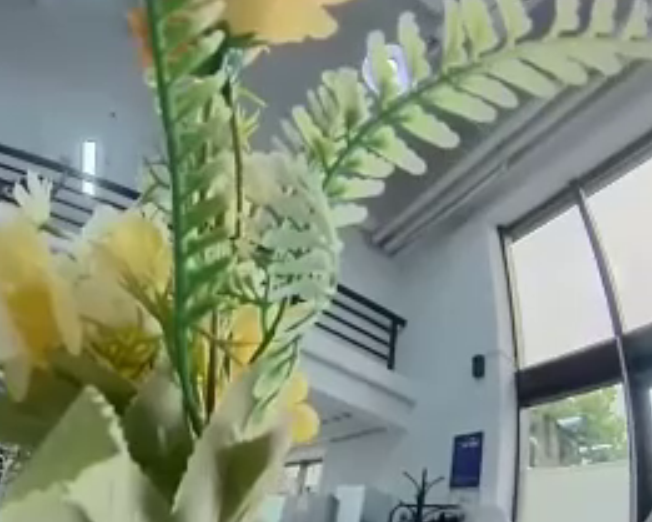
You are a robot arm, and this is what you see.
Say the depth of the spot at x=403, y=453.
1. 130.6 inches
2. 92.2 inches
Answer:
1. 130.6 inches
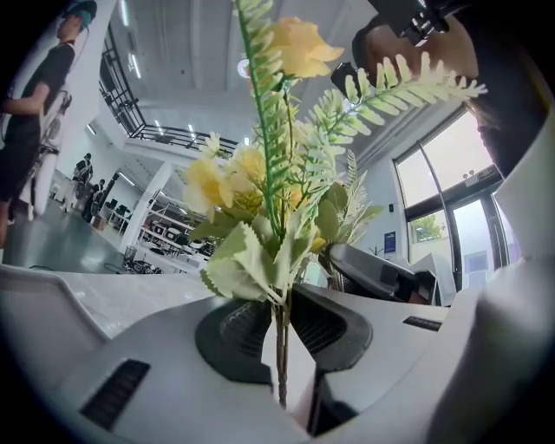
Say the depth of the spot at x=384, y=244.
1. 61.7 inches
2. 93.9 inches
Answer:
2. 93.9 inches
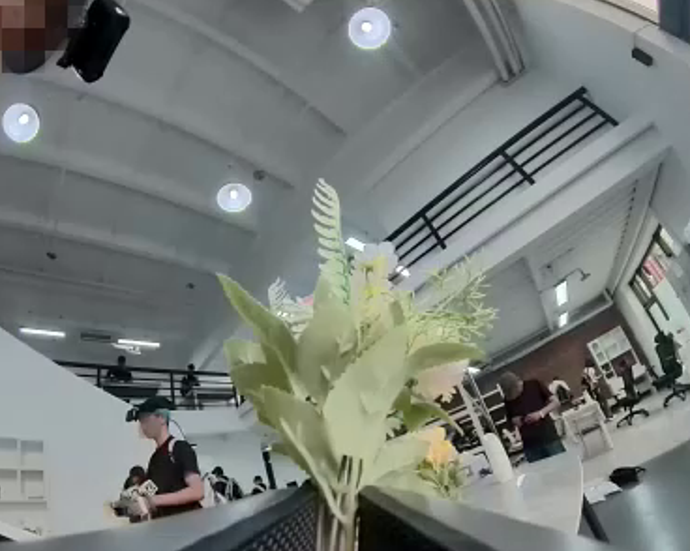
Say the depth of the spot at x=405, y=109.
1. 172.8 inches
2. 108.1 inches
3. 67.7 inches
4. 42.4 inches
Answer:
1. 172.8 inches
